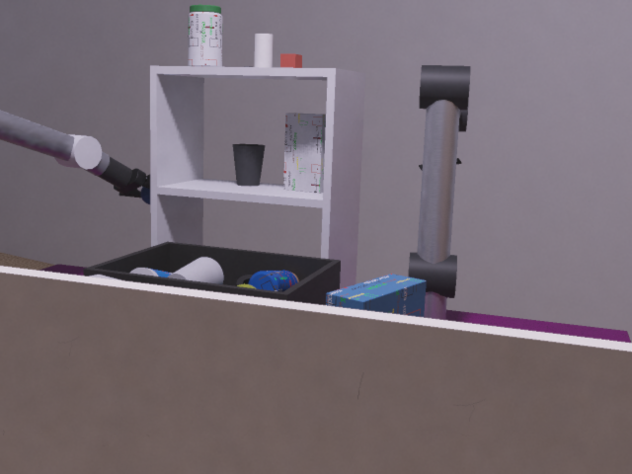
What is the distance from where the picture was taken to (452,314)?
67.94 inches

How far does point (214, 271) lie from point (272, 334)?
2.590ft

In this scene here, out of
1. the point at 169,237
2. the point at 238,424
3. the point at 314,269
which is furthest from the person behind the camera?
the point at 169,237

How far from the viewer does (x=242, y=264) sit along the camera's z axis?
1532 millimetres

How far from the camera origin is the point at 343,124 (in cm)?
153.6

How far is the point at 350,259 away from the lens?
1.681 m

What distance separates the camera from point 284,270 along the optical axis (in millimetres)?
1503

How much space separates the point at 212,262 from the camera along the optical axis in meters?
1.384

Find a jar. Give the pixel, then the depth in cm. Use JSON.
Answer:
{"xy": [204, 36], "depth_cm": 160.5}

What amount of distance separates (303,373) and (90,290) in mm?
207

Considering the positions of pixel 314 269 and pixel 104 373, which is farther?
pixel 314 269

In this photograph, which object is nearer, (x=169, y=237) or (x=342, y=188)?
(x=342, y=188)

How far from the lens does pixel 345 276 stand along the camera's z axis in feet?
5.435

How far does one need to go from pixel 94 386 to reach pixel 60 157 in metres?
1.094

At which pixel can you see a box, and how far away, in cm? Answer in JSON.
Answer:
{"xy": [304, 152], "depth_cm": 162.4}

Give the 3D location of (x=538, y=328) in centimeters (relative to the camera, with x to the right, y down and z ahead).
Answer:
(49.9, 20.5, 164.3)

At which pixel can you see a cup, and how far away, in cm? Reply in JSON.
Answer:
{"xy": [248, 164], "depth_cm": 169.0}

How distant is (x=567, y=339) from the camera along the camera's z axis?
536mm

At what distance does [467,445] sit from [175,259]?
111.2 cm

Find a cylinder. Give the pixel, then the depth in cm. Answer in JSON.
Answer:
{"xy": [263, 50], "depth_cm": 163.9}

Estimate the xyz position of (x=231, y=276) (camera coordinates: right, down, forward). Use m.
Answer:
(-0.180, 0.083, 1.545)
